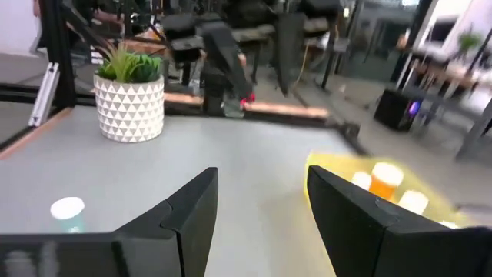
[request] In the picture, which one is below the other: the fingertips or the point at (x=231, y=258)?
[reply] The point at (x=231, y=258) appears below the fingertips in the picture.
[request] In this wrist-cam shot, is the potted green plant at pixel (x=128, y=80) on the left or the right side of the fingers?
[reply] left
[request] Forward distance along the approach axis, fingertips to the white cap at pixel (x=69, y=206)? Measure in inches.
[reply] 4.9 in ahead.
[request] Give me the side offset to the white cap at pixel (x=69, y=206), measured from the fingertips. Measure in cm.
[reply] Best guess: 19.6 cm left.
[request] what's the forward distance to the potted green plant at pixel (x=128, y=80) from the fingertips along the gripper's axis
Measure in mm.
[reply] Approx. 381 mm.
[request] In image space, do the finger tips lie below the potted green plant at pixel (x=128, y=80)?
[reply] Yes.
